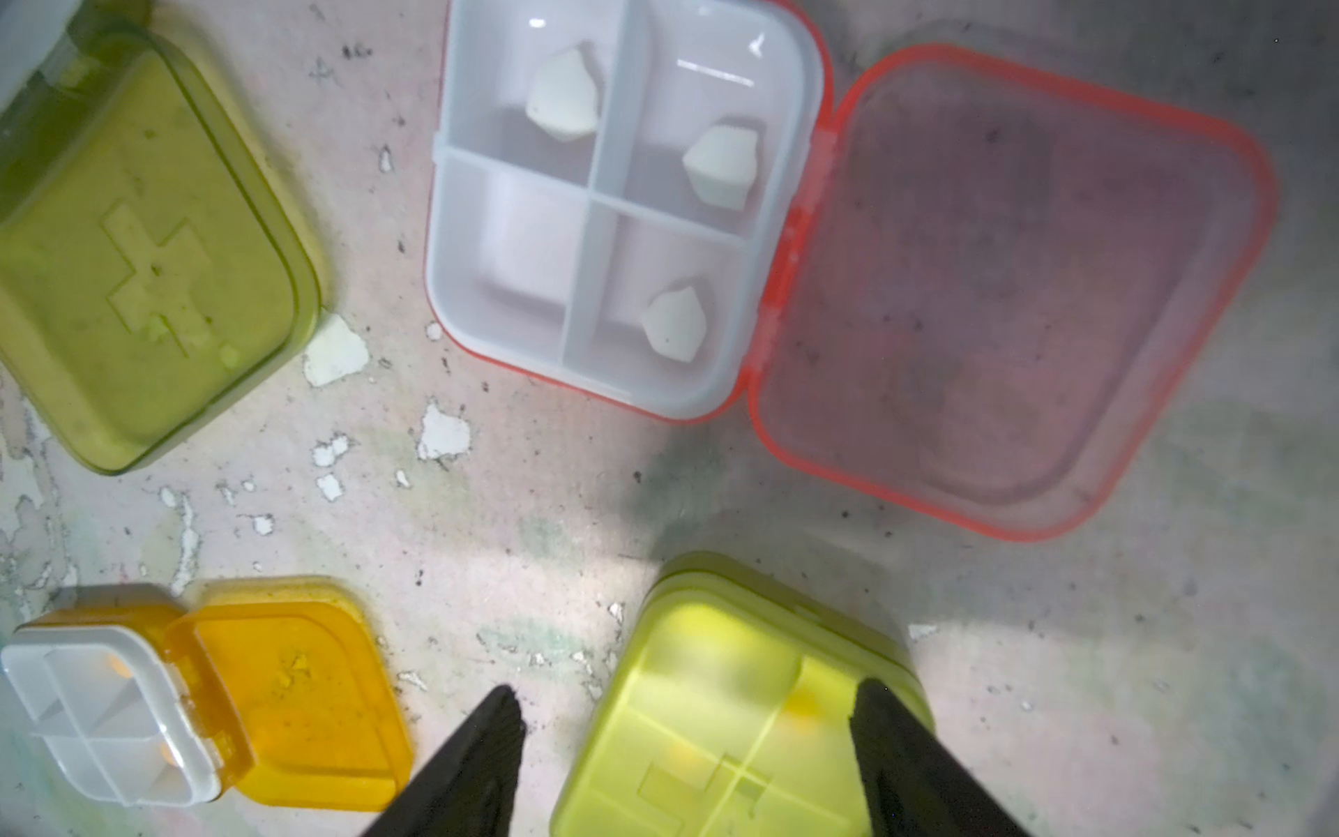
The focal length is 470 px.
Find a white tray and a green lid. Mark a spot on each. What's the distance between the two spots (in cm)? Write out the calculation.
White tray: at (588, 263), depth ≈ 8.7 cm
Green lid: at (160, 294), depth ≈ 12.4 cm
Difference across the image ≈ 12.0 cm
Depth difference = 12.4 − 8.7 = 3.7 cm
Distance = √(difference across the image² + depth difference²) = √(12.0² + 3.7²) = 12.6 cm
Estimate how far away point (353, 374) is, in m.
0.124
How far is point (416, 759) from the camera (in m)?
0.158
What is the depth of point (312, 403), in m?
0.128
